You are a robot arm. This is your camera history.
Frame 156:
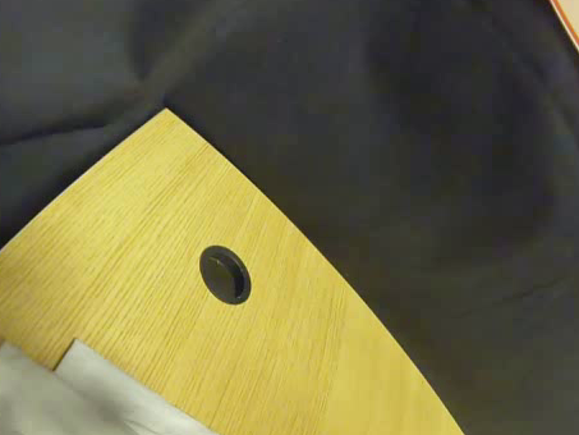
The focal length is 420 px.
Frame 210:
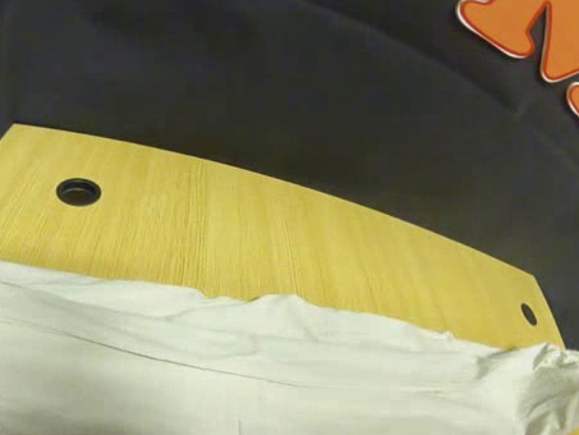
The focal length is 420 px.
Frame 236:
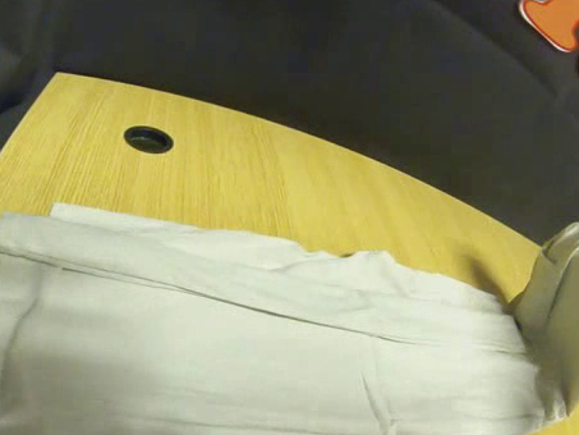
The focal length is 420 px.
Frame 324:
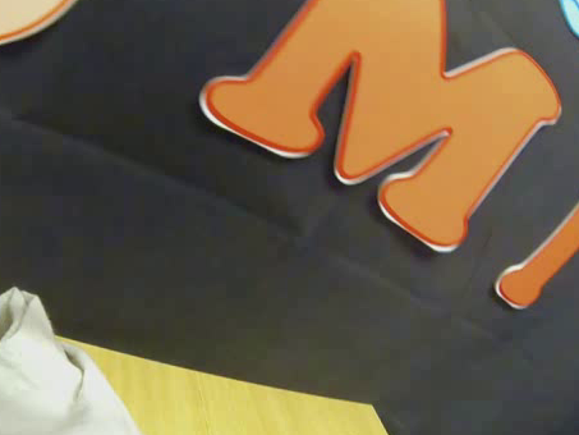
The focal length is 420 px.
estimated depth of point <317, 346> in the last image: 607 millimeters
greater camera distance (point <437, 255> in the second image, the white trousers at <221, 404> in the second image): point <437, 255> in the second image
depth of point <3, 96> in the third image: 397 millimeters
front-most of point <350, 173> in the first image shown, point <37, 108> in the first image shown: point <37, 108> in the first image shown
